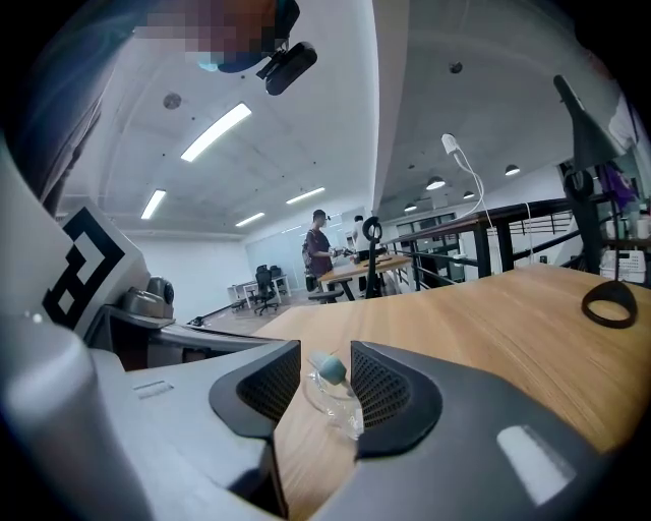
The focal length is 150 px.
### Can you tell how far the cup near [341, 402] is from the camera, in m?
~0.18 m

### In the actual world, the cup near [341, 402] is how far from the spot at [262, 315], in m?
~3.64 m

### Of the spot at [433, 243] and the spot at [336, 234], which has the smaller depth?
the spot at [336, 234]

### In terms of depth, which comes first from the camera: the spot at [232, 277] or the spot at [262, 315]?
the spot at [262, 315]

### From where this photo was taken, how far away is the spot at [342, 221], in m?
~4.85 m

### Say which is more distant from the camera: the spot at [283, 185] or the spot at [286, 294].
the spot at [286, 294]

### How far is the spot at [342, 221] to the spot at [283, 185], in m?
~2.18 m

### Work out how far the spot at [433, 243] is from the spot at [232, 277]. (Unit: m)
~8.17 m

